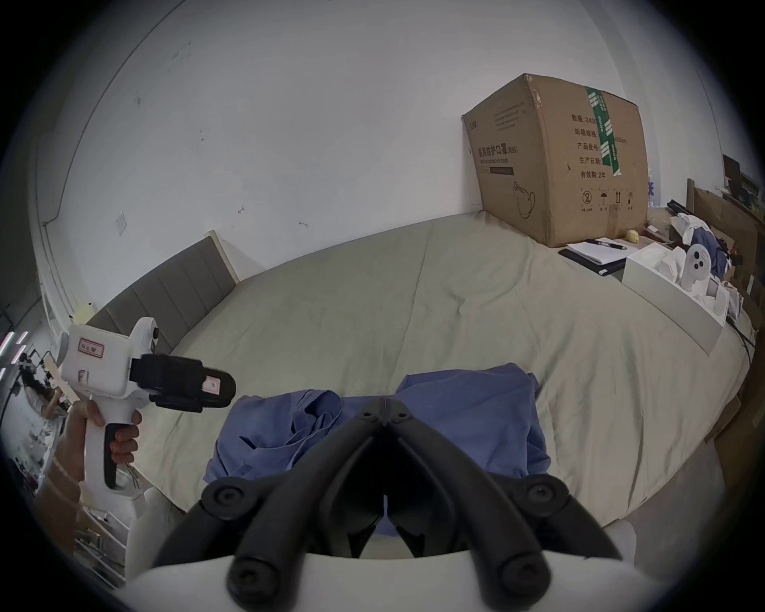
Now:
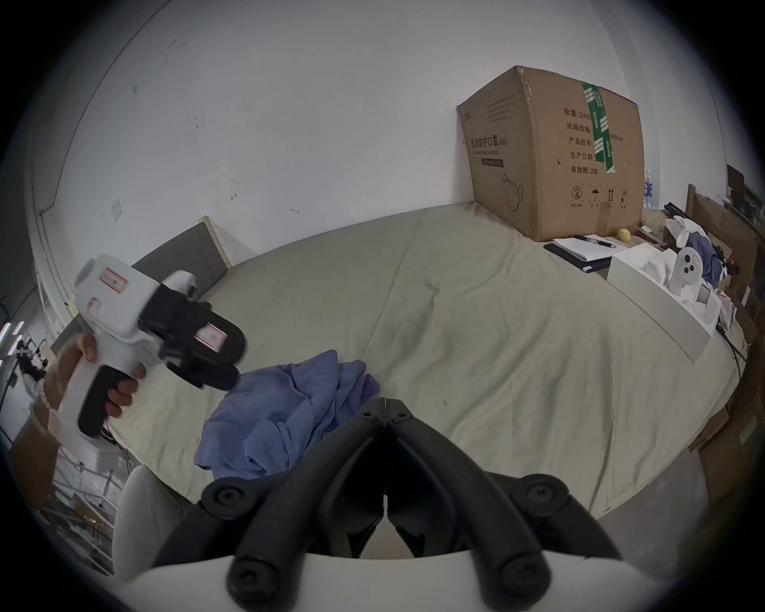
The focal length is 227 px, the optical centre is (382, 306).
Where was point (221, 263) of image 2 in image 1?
[229, 278]
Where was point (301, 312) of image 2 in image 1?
[320, 327]
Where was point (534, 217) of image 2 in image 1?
[548, 224]
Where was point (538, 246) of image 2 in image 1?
[553, 252]
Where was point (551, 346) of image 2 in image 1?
[580, 350]
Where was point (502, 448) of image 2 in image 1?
[547, 452]
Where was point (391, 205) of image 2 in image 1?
[400, 217]
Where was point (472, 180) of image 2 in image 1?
[479, 189]
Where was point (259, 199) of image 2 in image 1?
[266, 213]
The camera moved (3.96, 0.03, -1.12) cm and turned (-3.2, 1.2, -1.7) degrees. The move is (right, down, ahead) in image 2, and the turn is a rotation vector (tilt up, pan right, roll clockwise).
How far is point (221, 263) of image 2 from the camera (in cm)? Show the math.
Match in image 1: (229, 278)
Lens distortion: too large to triangulate
Depth ≈ 118.8 cm
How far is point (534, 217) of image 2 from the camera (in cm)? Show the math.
Match in image 1: (548, 224)
Lens distortion: too large to triangulate
Depth ≈ 51.5 cm
